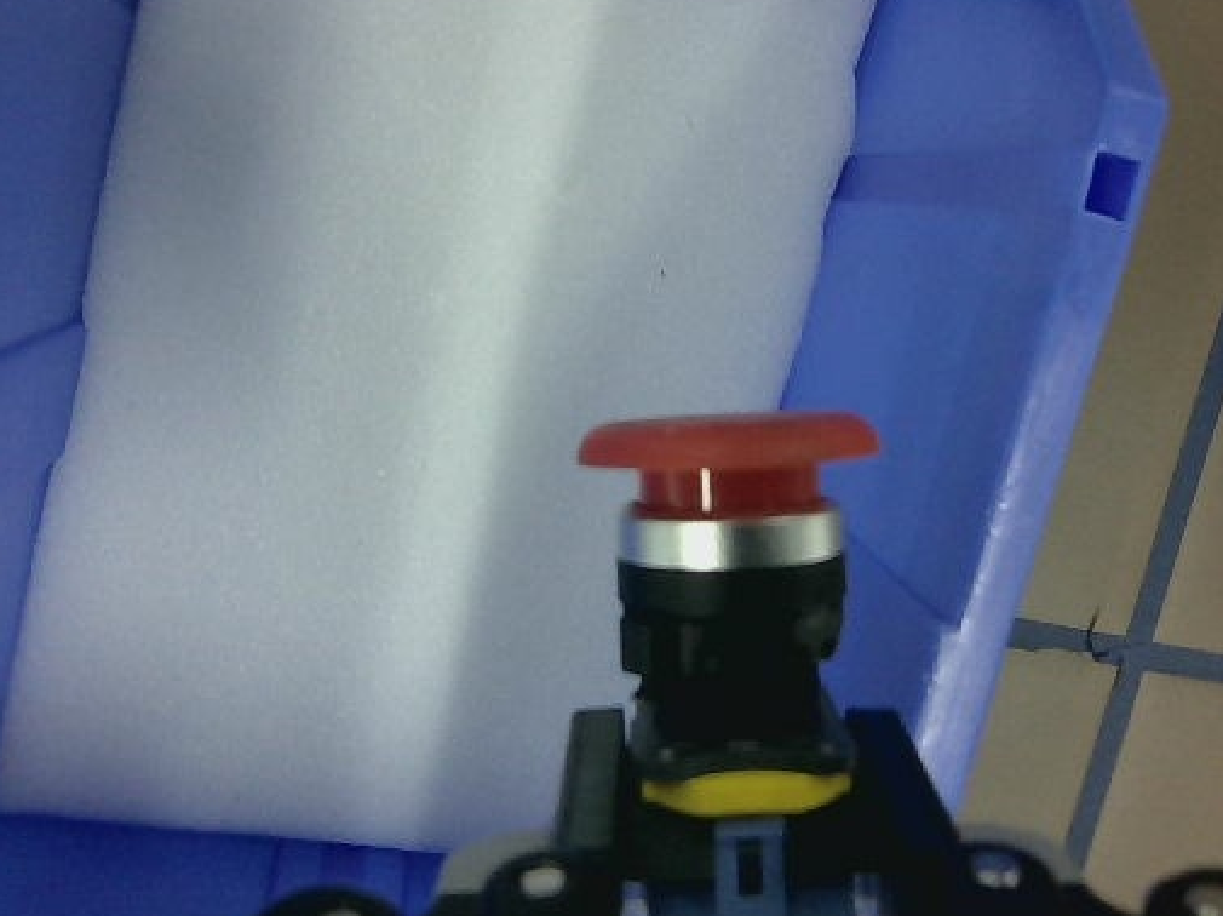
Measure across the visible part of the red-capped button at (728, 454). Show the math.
True size ≈ 1.3 cm
Endpoints: (726, 414), (732, 516)
Apparent size = √((732 - 726)² + (516 - 414)²) = 102 px
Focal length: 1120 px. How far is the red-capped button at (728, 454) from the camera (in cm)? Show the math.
Distance from the camera = focal length × true size / apparent size = 1120 × 1.3 / 102 = 14.3 cm
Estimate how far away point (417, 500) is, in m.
0.30
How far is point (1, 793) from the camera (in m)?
0.28
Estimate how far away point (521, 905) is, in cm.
10.8
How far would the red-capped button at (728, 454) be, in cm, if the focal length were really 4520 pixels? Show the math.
Distance from the camera = focal length × true size / apparent size = 4520 × 1.3 / 102 = 57.6 cm
